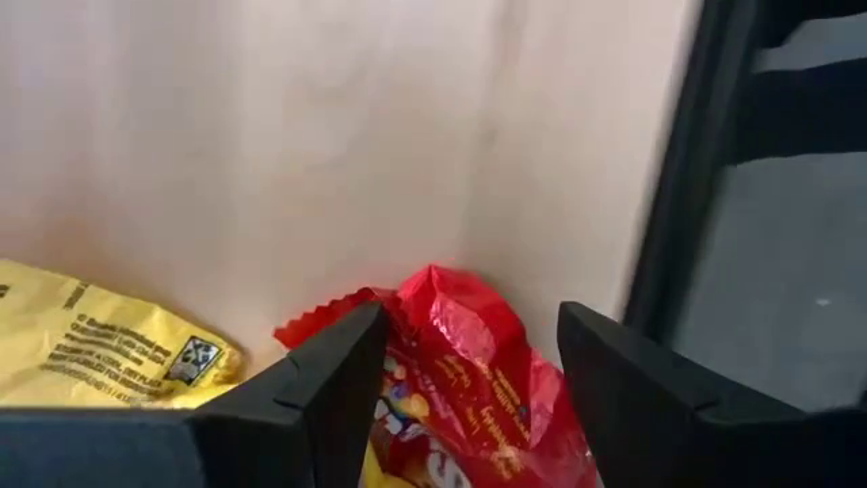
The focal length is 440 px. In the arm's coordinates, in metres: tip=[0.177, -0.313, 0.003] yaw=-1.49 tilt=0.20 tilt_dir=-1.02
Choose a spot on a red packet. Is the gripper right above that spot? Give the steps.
Red packet: at (466, 366)
Where the gripper would land: (476, 324)
Offset right in the image ≈ -0.005 m
Offset up in the image ≈ -0.007 m
Image right, in the arm's axes = (cos(yaw), sin(yaw)) = (cos(-1.49), sin(-1.49)) = (0.081, -0.997)
Image up, in the arm's axes = (-sin(yaw), cos(yaw)) = (0.997, 0.081)
Move = offset right × image right + offset up × image up = -0.005 × (0.081, -0.997) + (-0.007) × (0.997, 0.081) = (-0.007, 0.004) m
New position = tip + move = (0.177, -0.313) + (-0.007, 0.004) = (0.170, -0.309) m
Distance to move = √((-0.007)² + 0.004²) = 0.008 m
Lined up (within 0.02 m)? 0.008 < 0.02, so yes
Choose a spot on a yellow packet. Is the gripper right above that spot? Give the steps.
Yellow packet: at (94, 354)
Where the gripper would land: (476, 324)
Offset right in the image ≈ -0.090 m
Offset up in the image ≈ -0.003 m
Image right, in the arm's axes = (cos(yaw), sin(yaw)) = (cos(-1.49), sin(-1.49)) = (0.081, -0.997)
Image up, in the arm's axes = (-sin(yaw), cos(yaw)) = (0.997, 0.081)
Move = offset right × image right + offset up × image up = -0.090 × (0.081, -0.997) + (-0.003) × (0.997, 0.081) = (-0.010, 0.089) m
New position = tip + move = (0.177, -0.313) + (-0.010, 0.089) = (0.167, -0.224) m
Distance to move = √((-0.010)² + 0.089²) = 0.090 m
Lined up (within 0.02 m)? 0.090 ≥ 0.02, so no
